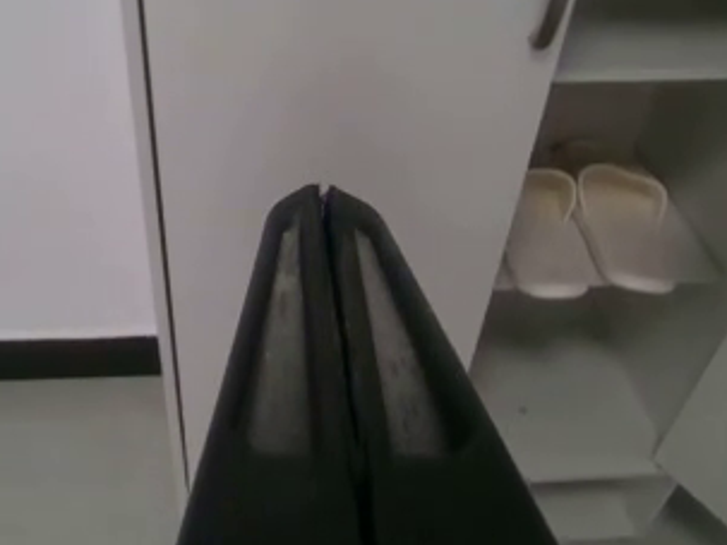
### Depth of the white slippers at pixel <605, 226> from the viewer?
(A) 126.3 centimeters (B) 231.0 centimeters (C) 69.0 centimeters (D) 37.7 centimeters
(C) 69.0 centimeters

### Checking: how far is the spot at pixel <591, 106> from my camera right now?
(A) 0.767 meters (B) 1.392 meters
(A) 0.767 meters

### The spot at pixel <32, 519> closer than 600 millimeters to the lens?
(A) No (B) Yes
(A) No

